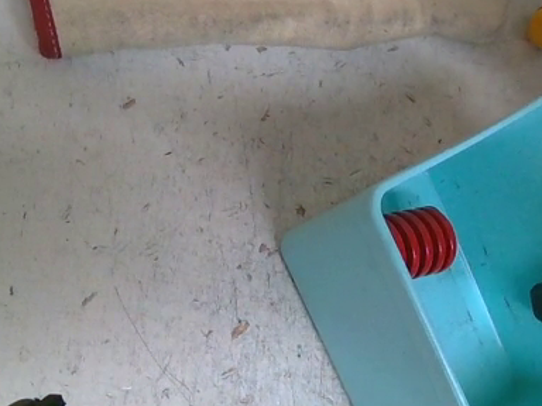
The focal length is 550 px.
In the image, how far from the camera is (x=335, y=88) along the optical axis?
0.823 feet

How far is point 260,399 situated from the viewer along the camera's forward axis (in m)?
0.204

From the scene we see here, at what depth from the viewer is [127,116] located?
0.667ft

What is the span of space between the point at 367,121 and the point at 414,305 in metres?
0.123

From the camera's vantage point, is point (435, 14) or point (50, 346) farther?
point (435, 14)

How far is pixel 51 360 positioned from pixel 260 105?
0.406 feet

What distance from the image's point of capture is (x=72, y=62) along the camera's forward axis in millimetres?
198

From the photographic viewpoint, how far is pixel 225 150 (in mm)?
218

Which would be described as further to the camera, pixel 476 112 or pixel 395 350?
pixel 476 112

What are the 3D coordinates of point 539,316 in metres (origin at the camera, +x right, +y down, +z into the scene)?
(0.117, 0.049, 0.227)

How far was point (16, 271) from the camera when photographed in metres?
0.176

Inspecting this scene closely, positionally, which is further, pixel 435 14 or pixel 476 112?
pixel 476 112

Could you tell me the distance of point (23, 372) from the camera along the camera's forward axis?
0.562 feet

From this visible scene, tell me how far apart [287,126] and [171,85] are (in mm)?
50

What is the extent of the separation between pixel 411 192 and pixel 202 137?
10.4cm

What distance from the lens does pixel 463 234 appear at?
0.260m

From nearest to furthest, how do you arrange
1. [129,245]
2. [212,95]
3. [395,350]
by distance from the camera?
[395,350] < [129,245] < [212,95]

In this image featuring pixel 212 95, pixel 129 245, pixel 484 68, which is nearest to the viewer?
pixel 129 245

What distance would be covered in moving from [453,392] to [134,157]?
0.133 m

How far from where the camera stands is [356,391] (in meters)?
0.210

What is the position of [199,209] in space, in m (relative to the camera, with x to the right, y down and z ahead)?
(-0.026, 0.003, 0.209)

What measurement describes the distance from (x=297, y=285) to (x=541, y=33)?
0.222 m

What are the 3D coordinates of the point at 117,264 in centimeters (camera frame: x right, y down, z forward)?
(-5.2, 2.1, 19.1)
